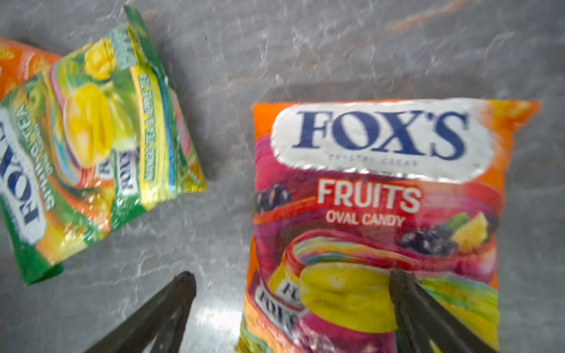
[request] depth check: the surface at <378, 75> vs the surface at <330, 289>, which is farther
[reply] The surface at <378, 75>.
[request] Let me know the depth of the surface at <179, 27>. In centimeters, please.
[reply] About 15.9cm.
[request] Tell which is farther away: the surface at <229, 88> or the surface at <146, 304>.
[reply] The surface at <229, 88>.
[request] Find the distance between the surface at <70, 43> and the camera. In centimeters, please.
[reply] About 18.3cm.
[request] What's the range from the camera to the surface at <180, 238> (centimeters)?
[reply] About 14.6cm.
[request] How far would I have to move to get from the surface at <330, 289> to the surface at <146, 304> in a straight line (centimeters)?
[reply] About 7.1cm.
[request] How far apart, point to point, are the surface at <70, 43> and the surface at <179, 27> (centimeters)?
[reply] About 11.6cm.
